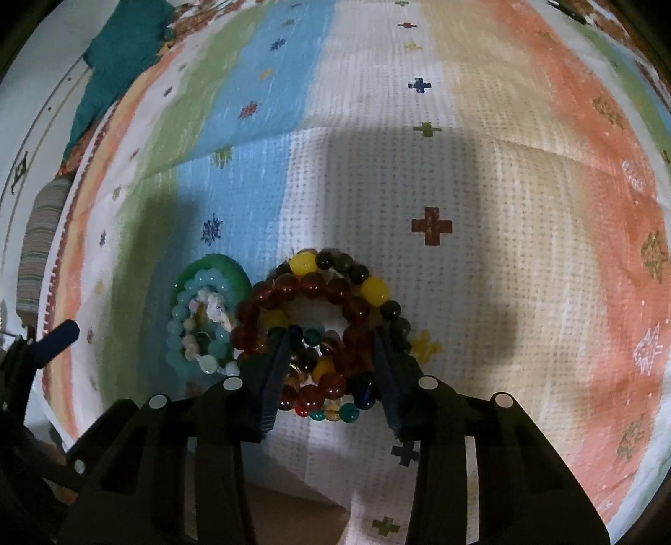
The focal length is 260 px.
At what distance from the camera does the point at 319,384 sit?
0.113 meters

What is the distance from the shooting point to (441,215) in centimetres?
11.7

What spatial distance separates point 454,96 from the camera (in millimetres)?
128

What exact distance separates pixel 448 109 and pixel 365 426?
18.9 cm

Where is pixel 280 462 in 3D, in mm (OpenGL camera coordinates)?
(-32, -112, -121)

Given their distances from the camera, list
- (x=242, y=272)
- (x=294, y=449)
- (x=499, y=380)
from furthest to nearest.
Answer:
1. (x=242, y=272)
2. (x=294, y=449)
3. (x=499, y=380)

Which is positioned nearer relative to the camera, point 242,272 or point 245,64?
point 242,272

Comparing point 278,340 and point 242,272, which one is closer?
point 278,340

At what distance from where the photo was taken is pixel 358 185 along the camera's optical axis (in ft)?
0.434

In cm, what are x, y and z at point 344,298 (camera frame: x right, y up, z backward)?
(0.5, -1.1, -12.1)

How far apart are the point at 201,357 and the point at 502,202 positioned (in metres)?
0.181

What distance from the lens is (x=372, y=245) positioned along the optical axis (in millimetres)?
125

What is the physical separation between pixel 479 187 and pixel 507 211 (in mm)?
19

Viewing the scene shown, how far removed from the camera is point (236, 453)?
0.049m

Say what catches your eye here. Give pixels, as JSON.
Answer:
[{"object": "dark-red bead bracelets", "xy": [319, 327]}]

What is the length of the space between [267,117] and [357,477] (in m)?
0.248

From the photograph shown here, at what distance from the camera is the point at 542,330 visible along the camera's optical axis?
0.313 ft

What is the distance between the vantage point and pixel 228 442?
0.165ft
